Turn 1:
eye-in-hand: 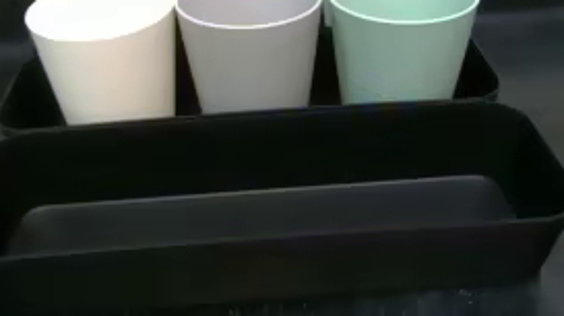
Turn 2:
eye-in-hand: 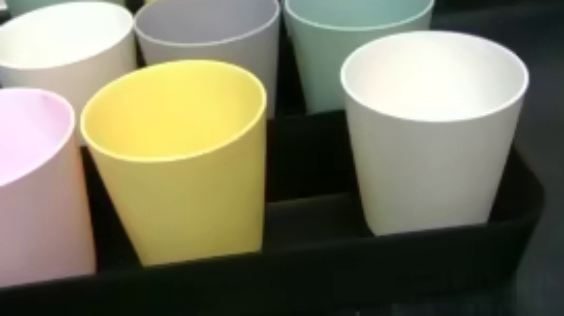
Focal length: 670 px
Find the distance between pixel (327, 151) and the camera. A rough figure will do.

Maybe 34 cm.

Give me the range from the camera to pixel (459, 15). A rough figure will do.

The depth is 50 cm.

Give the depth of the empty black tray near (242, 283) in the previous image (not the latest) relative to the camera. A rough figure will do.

The empty black tray near (242, 283) in the previous image (not the latest) sits about 28 cm away.

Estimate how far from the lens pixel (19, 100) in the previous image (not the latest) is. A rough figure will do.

Looks like 39 cm.

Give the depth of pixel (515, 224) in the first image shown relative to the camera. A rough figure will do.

27 cm, roughly.

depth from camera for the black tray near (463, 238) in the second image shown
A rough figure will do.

Looks like 28 cm.

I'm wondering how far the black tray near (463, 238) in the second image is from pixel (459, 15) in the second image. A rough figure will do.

Approximately 27 cm.

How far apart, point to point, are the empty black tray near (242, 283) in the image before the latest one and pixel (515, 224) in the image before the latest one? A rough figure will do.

I'd say 11 cm.

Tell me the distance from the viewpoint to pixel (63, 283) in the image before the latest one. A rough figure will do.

28 cm or so.

